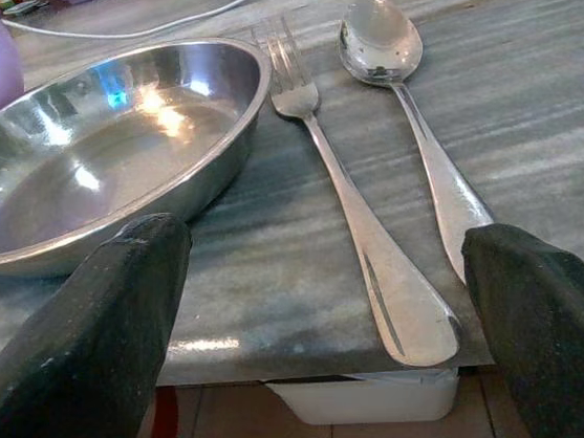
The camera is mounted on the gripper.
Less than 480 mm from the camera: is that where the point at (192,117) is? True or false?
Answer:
True
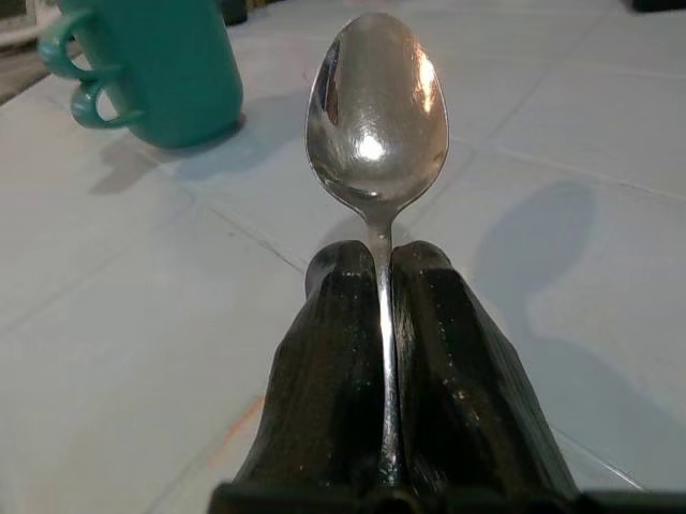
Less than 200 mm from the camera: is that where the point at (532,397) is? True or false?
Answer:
True
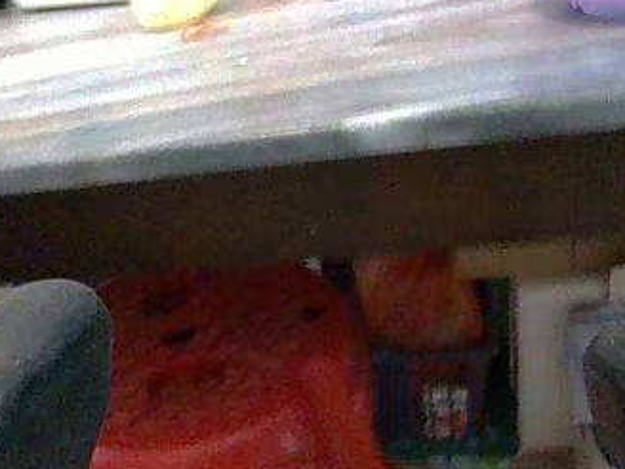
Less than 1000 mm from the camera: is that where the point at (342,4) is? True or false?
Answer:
True
